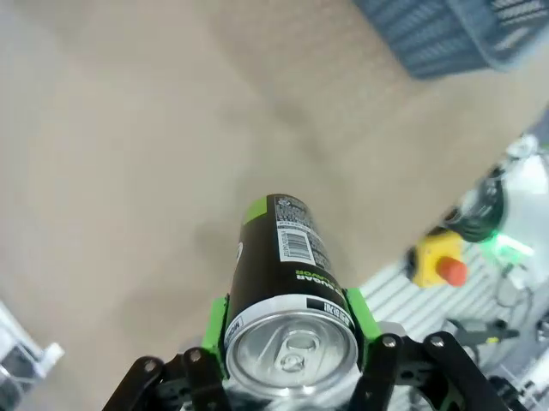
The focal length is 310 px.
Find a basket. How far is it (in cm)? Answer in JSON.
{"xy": [439, 38], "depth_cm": 20.5}
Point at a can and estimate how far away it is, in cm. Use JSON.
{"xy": [290, 342], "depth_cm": 11.3}
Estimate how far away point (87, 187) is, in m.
0.268
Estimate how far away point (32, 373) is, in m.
0.256
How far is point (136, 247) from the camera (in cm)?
28.7
